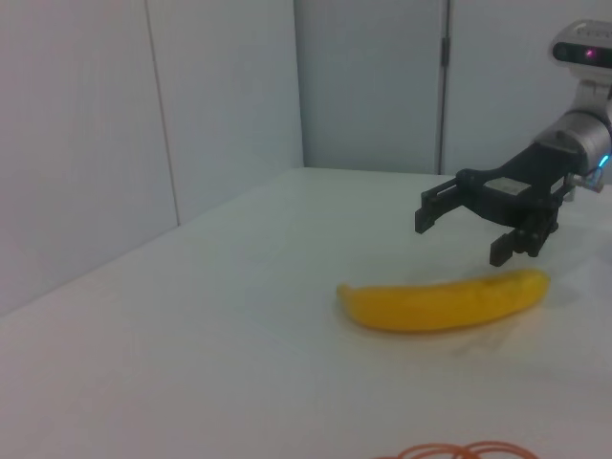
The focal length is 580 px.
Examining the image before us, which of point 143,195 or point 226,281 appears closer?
point 226,281

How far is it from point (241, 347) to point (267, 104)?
0.545 meters

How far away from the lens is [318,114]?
103.2 centimetres

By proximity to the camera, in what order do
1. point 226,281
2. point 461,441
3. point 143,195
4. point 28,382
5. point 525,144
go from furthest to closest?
point 525,144 → point 143,195 → point 226,281 → point 28,382 → point 461,441

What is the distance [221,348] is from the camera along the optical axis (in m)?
0.475

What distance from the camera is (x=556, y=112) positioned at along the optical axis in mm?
873

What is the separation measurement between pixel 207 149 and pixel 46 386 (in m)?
0.436

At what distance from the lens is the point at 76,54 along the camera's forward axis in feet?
1.942

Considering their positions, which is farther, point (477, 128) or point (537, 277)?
point (477, 128)

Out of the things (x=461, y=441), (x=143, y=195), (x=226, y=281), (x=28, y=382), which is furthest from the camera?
(x=143, y=195)

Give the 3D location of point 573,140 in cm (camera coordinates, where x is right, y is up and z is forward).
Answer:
(23.4, 7.9, 50.4)

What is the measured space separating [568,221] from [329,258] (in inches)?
11.65

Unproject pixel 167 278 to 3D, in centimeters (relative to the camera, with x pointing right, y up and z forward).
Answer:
(-13.9, -4.9, 61.4)

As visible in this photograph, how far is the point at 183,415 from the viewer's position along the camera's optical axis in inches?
15.62

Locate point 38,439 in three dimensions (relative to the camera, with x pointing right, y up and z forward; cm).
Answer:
(-17.0, -13.5, 38.3)

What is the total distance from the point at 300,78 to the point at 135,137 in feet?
1.392

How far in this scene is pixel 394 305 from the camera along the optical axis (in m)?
0.470

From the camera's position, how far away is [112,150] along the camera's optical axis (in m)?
0.651

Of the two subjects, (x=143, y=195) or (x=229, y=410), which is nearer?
(x=229, y=410)

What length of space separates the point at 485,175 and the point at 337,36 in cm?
54.9

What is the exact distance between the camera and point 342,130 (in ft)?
3.359

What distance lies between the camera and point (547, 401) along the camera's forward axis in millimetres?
387

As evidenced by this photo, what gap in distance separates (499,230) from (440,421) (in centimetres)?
36.2
